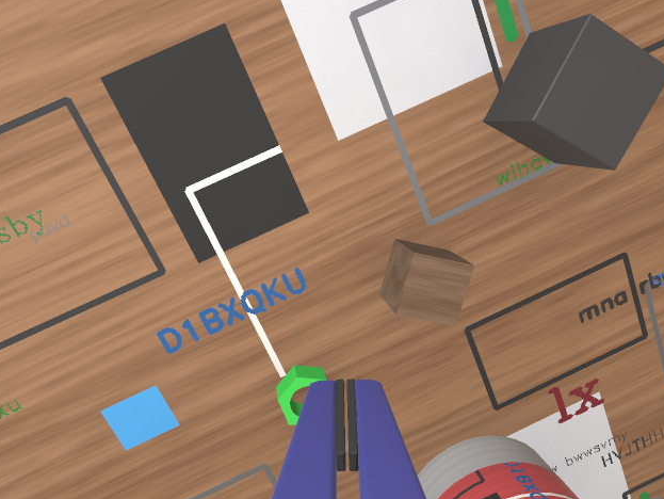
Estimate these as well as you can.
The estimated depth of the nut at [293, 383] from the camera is 6.1 inches.
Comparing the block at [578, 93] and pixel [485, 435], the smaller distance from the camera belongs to the block at [578, 93].
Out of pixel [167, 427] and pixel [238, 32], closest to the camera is pixel [238, 32].
